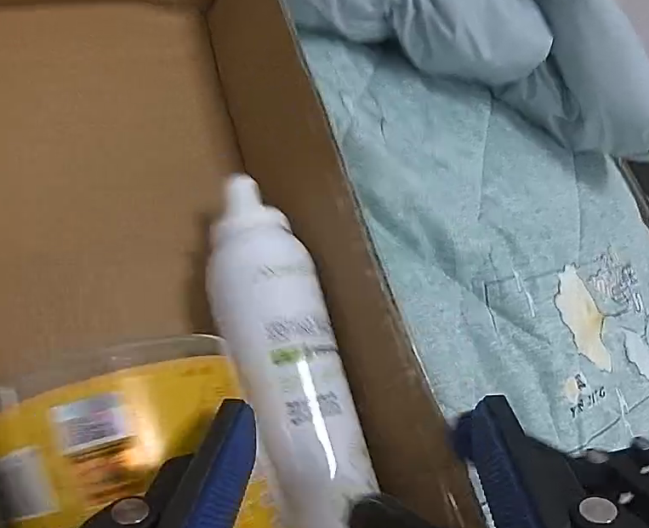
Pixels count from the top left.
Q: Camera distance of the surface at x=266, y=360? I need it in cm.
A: 17.2 cm
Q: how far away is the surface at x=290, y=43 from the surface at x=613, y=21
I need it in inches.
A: 10.6 in
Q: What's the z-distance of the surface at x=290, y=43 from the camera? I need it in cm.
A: 21.8 cm
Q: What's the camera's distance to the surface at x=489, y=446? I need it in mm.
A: 108 mm
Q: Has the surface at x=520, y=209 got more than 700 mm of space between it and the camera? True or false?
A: false
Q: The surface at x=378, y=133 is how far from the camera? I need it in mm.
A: 299 mm
